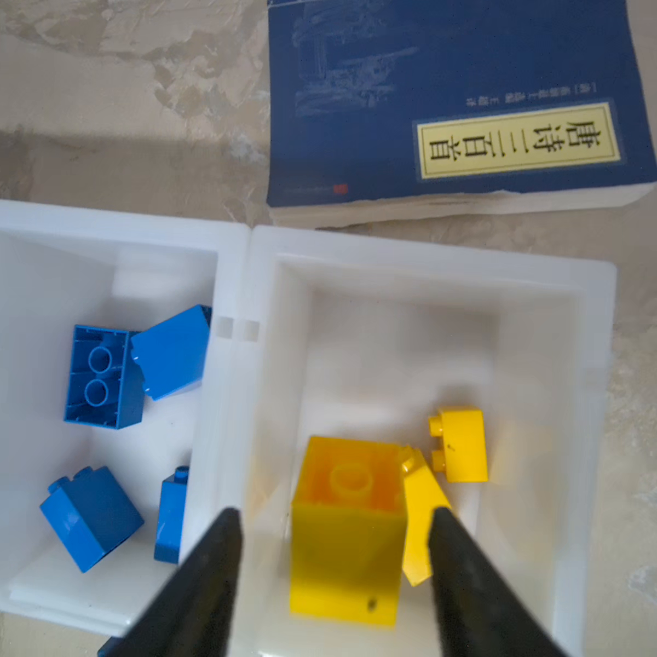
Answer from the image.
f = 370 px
Question: Does nudging the book on its right side, as the camera sees it, move it farther or closer, relative to the blue brick at (106, 381)?
Answer: closer

Question: If the blue brick at (106, 381) were pushed straight away from the book, which way would it move from the camera's view, right or left?
Answer: left

Question: Rotating the picture 90 degrees counterclockwise, which would sit farther right, the blue brick at (106, 381) or the book?
Answer: the blue brick

Question: Which way would a fan aimed from the yellow lego at (456, 425) at the blue lego at (91, 514) push the air, right or left as seen by the camera?
Answer: left

Question: Which direction, right or left, should a viewer glance to move from the blue lego at (91, 514) over to the yellow lego at (456, 425) in this picture?
Answer: right

